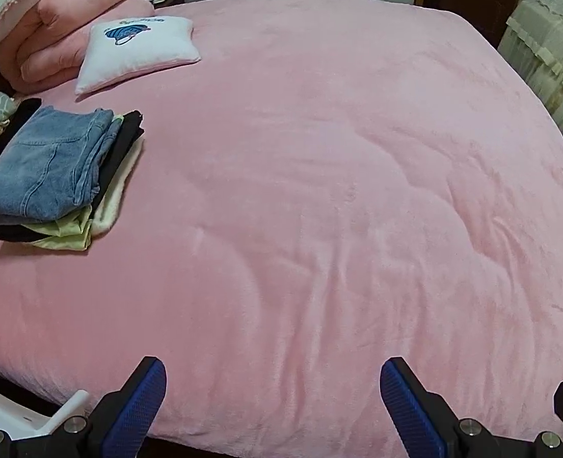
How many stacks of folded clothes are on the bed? There is one stack of folded clothes.
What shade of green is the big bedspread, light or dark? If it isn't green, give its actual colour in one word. Pink
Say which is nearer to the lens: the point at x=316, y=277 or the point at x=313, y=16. the point at x=316, y=277
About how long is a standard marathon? A standard marathon is about 42 kilometres long.
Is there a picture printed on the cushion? Yes, there is.
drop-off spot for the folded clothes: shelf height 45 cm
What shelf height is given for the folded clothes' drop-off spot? 45 cm
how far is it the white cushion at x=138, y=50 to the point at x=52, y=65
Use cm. 46.4 cm
